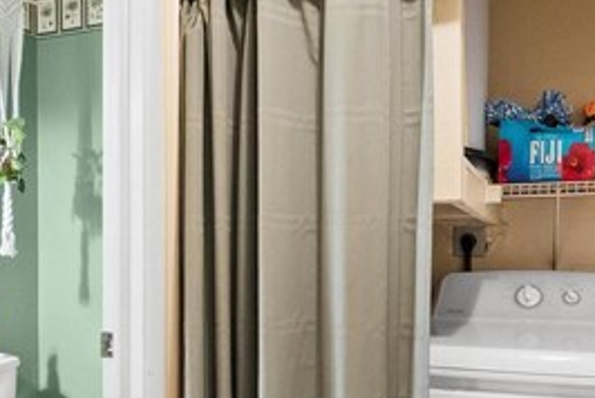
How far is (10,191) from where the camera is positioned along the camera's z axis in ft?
9.61

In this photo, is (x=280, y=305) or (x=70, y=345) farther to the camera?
(x=70, y=345)

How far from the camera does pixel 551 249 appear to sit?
2031 millimetres

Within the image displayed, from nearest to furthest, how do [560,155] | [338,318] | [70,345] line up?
1. [338,318]
2. [560,155]
3. [70,345]

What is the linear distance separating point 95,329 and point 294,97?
2.03 m

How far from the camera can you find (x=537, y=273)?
1.86 m

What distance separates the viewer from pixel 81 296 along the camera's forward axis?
305cm

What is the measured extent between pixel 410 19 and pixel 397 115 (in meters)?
0.21

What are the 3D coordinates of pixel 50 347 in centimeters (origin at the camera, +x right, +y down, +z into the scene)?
(-119, 75, 309)

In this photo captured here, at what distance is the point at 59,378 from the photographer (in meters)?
3.04

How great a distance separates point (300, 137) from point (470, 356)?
0.64 m

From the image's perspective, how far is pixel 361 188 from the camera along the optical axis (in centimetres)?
134

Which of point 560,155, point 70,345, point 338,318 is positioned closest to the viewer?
point 338,318

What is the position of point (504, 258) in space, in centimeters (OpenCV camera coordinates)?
(76, 22, 210)

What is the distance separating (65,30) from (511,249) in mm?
2375

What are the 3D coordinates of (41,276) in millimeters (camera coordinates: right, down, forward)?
(-1236, 401, 3149)

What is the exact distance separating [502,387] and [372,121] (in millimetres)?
668

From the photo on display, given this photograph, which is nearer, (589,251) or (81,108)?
(589,251)

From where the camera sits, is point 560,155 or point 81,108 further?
point 81,108

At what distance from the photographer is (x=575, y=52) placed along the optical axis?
81.7 inches

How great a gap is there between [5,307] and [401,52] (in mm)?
2416

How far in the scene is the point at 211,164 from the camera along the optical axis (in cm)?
150

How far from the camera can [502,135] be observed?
1969 mm
